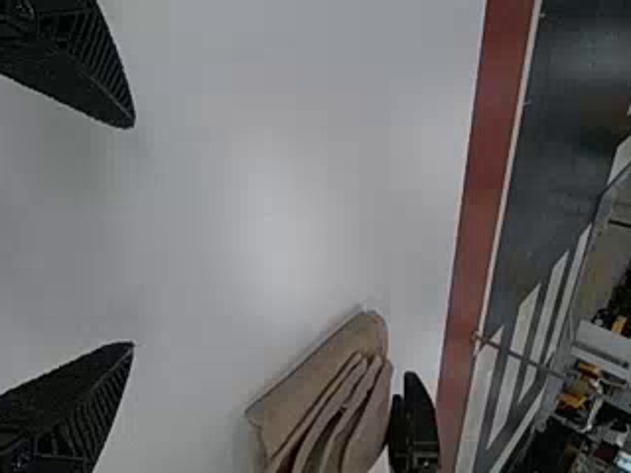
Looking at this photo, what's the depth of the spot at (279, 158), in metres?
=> The camera is 0.317 m from the spot at (279, 158).
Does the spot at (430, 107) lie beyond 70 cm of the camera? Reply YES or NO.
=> NO.
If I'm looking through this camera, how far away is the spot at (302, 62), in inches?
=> It's 12.0 in away.
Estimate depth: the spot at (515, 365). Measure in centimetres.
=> I'd estimate 477.2 cm.
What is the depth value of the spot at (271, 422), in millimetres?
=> The depth is 373 mm.
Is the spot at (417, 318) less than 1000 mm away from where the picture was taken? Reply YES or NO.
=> YES.
